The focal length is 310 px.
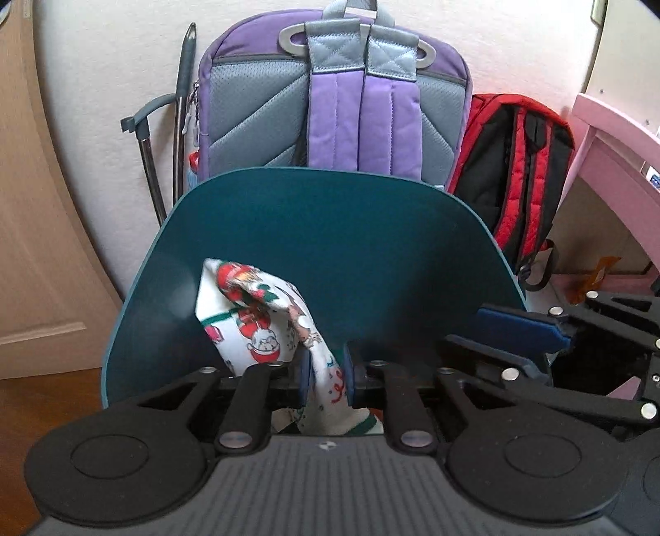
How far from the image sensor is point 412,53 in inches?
9.15

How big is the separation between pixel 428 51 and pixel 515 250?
1.363 ft

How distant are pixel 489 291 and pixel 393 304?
0.14 metres

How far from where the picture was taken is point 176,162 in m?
0.42

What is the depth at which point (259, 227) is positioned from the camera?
0.27 meters

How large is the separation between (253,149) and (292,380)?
262 millimetres

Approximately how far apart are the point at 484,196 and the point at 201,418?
0.52 m

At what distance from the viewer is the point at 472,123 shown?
39.3cm

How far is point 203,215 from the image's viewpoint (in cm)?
22.1

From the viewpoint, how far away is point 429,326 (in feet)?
0.91

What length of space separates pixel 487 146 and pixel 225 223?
416 mm

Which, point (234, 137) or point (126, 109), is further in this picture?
point (126, 109)

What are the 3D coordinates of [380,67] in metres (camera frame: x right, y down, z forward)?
(0.051, -0.192, 0.237)

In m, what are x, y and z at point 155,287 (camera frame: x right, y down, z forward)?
(-0.101, 0.008, 0.162)

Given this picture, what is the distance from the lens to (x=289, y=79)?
24.7cm

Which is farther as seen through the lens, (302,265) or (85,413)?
(85,413)

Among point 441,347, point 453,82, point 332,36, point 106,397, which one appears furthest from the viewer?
point 453,82

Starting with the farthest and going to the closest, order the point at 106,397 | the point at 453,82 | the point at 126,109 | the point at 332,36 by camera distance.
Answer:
the point at 126,109 > the point at 453,82 > the point at 332,36 > the point at 106,397

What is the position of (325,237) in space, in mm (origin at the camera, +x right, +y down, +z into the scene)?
(-1, -34, 285)

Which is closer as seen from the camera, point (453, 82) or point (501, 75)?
point (453, 82)

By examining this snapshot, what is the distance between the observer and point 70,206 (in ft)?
1.33

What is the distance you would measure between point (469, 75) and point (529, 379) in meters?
0.32

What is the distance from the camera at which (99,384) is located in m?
0.70
